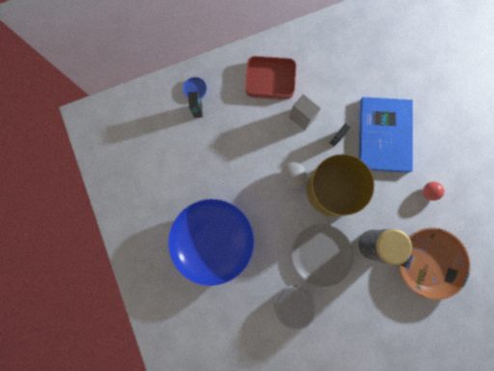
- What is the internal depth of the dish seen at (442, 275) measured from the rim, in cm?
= 3
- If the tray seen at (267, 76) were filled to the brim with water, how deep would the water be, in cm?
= 2
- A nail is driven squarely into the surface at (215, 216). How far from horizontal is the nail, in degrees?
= 65
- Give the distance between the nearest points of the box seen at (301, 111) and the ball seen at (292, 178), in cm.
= 8
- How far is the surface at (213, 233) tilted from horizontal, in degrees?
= 0
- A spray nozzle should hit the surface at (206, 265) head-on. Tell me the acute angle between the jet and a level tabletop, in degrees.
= 65
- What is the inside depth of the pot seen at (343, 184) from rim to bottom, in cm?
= 9
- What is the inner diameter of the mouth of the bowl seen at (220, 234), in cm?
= 18
